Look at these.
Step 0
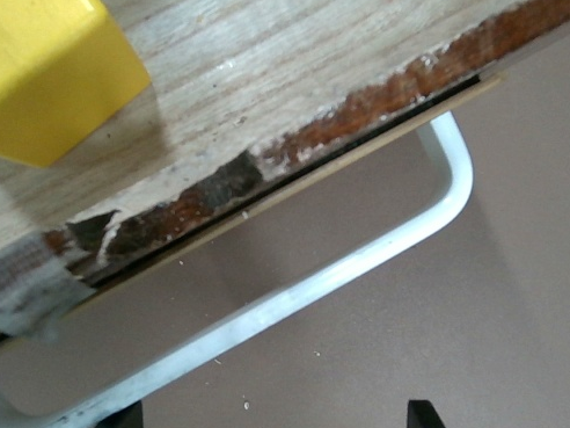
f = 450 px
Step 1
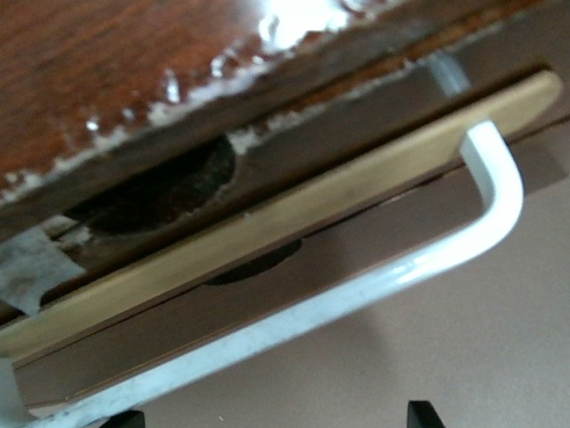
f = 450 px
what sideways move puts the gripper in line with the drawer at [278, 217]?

0.004 m right

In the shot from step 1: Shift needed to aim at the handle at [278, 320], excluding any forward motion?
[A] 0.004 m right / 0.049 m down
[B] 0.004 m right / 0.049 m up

[B] 0.004 m right / 0.049 m up

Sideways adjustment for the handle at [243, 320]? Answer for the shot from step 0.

0.008 m left

